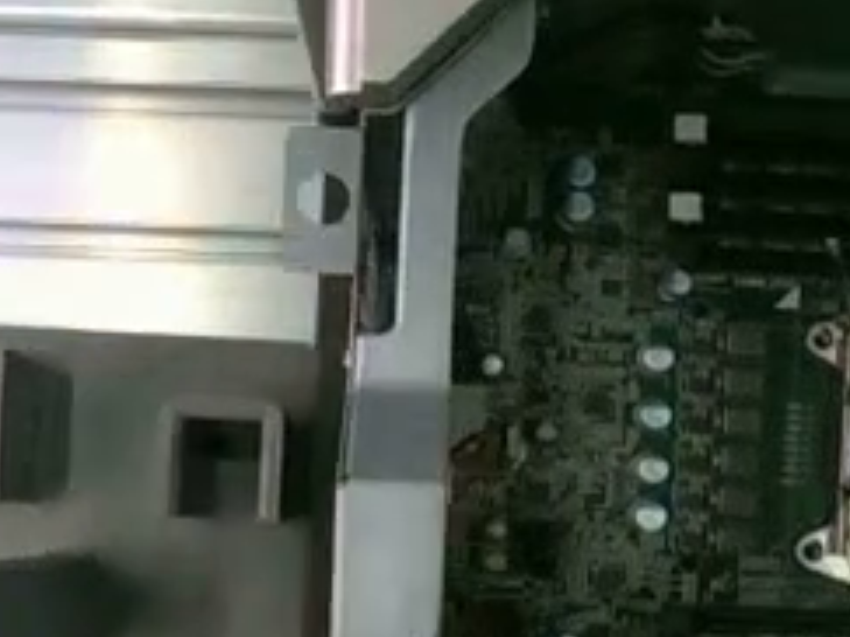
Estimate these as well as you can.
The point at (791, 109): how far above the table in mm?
It's 16 mm up.

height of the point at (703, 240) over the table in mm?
Its height is 16 mm.

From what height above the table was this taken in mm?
The camera is at 380 mm.

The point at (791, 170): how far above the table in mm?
It's 16 mm up.

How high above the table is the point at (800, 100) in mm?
It's 16 mm up.

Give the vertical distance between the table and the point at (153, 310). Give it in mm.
It's 0 mm up.

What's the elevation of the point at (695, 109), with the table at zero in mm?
It's 19 mm up.

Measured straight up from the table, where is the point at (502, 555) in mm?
It's 18 mm up.

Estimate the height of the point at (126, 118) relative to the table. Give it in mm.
Its height is 0 mm.

